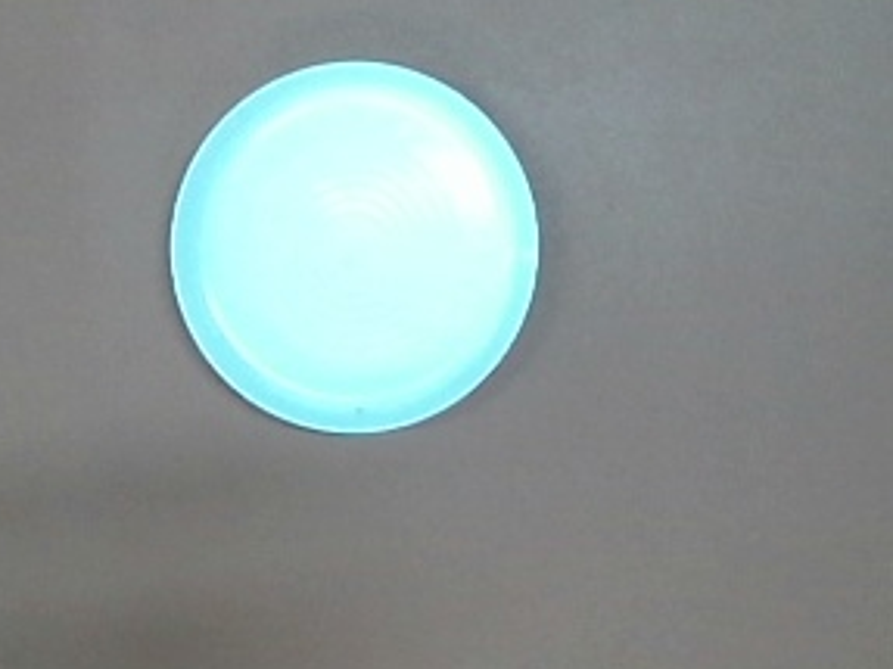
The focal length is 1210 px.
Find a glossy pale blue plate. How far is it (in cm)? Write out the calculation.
Pixel: (356, 234)
Opposite edges: (354, 63), (354, 430)
Apparent size = 430 − 63 = 367 px
Physical size ≈ 18.6 cm
Depth = focal length × physical size ÷ apparent size = 1210 × 18.6 ÷ 367 = 61.3 cm
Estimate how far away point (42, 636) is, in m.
0.661
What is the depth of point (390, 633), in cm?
65.4
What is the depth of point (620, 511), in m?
0.640
